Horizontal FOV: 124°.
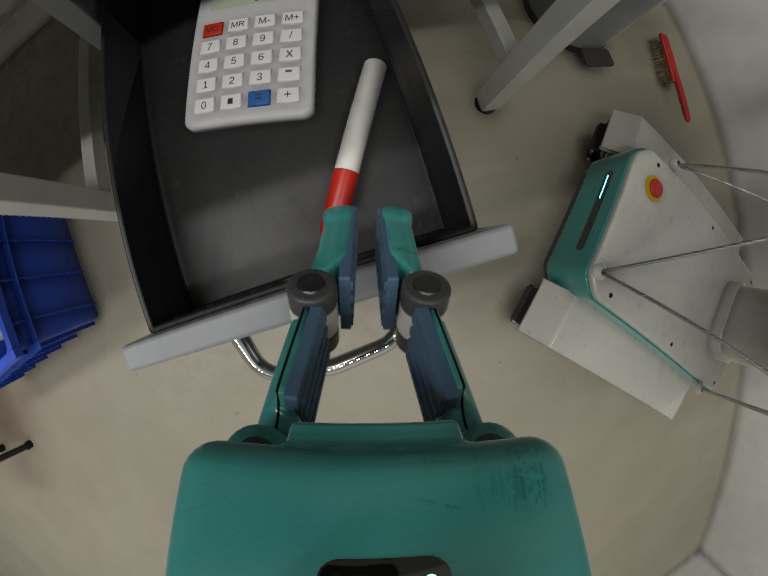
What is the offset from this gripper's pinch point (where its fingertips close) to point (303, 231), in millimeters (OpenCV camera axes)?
(-50, -26, 110)

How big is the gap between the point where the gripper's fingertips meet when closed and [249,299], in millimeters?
89

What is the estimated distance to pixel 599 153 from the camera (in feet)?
2.074

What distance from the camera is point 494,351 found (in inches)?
27.93

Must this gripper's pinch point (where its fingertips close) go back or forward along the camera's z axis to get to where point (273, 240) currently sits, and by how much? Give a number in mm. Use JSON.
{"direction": "forward", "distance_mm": 109}

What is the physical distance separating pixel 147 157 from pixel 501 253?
0.260m

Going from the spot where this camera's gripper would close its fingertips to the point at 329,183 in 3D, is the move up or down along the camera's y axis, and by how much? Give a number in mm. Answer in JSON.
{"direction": "up", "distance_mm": 60}

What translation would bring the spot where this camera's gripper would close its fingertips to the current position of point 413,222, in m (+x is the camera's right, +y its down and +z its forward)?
(0.028, -0.033, 0.114)

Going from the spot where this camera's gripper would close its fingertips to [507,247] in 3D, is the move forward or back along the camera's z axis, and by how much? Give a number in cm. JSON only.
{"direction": "forward", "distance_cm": 3.8}

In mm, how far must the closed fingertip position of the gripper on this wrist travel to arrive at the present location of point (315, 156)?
138

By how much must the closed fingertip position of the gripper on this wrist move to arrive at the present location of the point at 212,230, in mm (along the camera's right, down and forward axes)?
(-120, -29, 104)

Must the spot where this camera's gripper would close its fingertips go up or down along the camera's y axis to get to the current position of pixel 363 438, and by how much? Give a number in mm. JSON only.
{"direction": "down", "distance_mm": 41}

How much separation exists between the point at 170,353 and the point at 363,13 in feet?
0.924

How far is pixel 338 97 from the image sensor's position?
0.771 feet

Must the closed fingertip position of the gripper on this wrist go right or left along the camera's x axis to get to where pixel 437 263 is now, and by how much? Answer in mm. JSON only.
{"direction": "right", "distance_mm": 33}

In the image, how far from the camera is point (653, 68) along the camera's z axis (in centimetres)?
65.8

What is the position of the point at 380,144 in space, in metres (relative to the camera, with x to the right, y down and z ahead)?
(-0.003, -0.103, 0.241)

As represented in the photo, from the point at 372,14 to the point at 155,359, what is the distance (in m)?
0.289

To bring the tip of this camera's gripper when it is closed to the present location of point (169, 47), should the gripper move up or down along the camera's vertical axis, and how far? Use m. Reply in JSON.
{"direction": "up", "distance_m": 0.192}

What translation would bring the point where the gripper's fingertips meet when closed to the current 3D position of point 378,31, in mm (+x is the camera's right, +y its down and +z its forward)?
(2, -187, 93)
